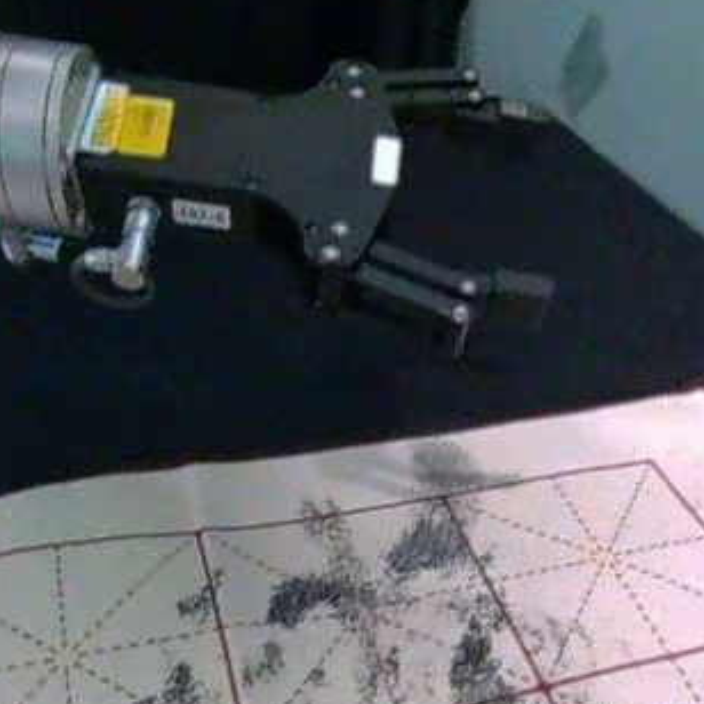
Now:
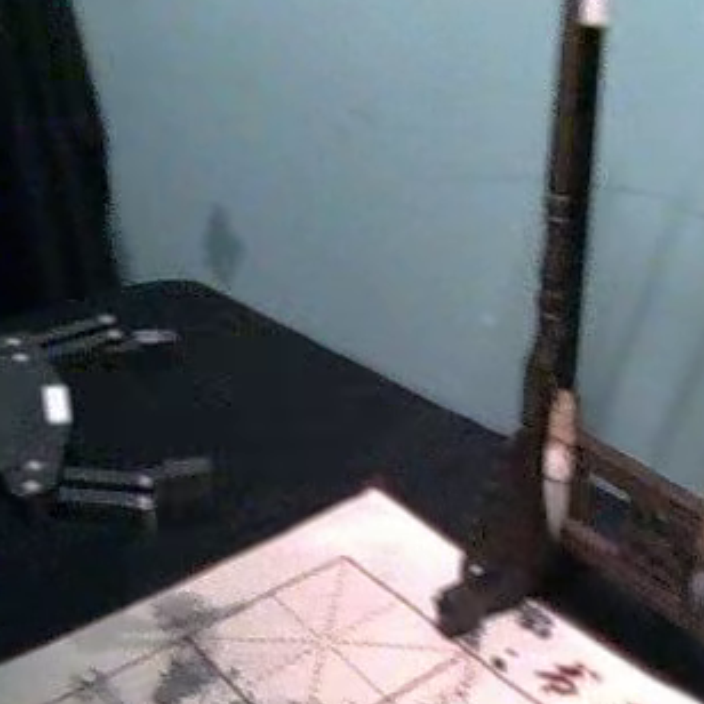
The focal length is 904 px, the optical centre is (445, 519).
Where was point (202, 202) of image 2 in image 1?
[576, 9]
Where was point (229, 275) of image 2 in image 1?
[583, 106]
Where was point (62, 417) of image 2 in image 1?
[389, 179]
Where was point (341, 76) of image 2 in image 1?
out of view
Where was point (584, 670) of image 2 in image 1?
out of view
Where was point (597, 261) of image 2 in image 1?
out of view
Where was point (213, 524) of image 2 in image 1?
[502, 376]
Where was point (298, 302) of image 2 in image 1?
[656, 152]
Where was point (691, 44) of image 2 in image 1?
out of view
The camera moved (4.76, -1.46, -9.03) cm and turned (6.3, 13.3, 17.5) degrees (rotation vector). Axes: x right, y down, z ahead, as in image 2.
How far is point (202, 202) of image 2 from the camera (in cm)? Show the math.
Match in image 1: (576, 9)
Lens distortion: small
With the camera's turn undone = (576, 9) rotated by (-6.3, -13.3, -17.5) degrees = (228, 143)
Parallax in y = 143 - 202 = -59 px
Pixels from centre = 143 - 519 = -376 px
Depth = (focal length · move down - pixels from centre · move ahead) / parallax = (904 · (-1.46) - (-376) · (-9.03)) / (-59) = (-1319.84 - 3395.28) / (-59) = -4715.12 / (-59) = 79.9 cm
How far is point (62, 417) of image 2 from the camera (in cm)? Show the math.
Match in image 1: (389, 179)
Lens distortion: small
With the camera's turn undone = (389, 179) rotated by (-6.3, -13.3, -17.5) degrees = (91, 337)
Parallax in y = 337 - 417 = -80 px
Pixels from centre = 337 - 519 = -182 px
Depth = (focal length · move down - pixels from centre · move ahead) / parallax = (904 · (-1.46) - (-182) · (-9.03)) / (-80) = (-1319.84 - 1643.46) / (-80) = -2963.3 / (-80) = 37.0 cm
